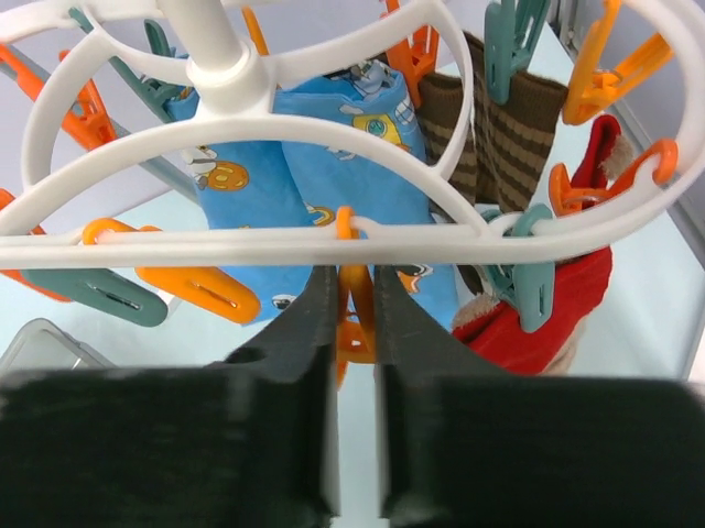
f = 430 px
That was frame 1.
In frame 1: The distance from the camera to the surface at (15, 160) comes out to 49.5 centimetres.
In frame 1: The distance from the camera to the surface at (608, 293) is 48.9 centimetres.
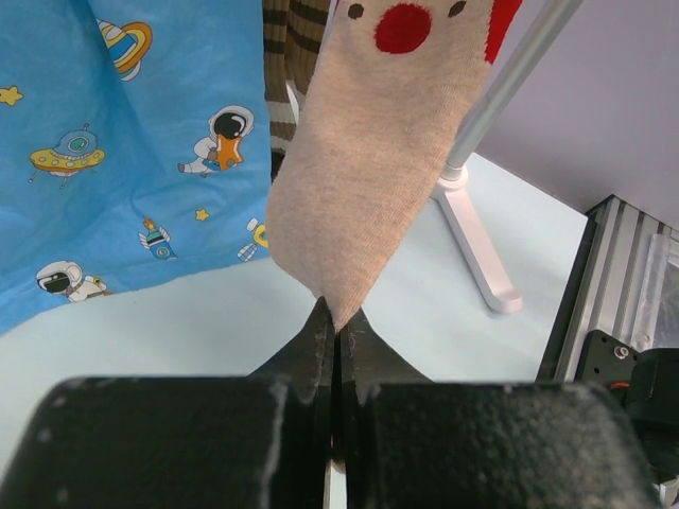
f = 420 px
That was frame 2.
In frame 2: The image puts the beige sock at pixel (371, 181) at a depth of 12.7 centimetres.
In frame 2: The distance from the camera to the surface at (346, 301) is 11.7 centimetres.
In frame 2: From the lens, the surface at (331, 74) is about 15.3 centimetres away.
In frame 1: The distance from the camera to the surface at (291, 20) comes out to 45.6 centimetres.
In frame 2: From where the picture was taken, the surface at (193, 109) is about 30.6 centimetres away.
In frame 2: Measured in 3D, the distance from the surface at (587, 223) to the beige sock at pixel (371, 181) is 54.3 centimetres.
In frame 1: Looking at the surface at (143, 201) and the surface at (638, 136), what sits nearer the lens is the surface at (638, 136).
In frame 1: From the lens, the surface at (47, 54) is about 41.8 centimetres away.
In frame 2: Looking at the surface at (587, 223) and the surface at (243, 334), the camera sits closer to the surface at (243, 334).
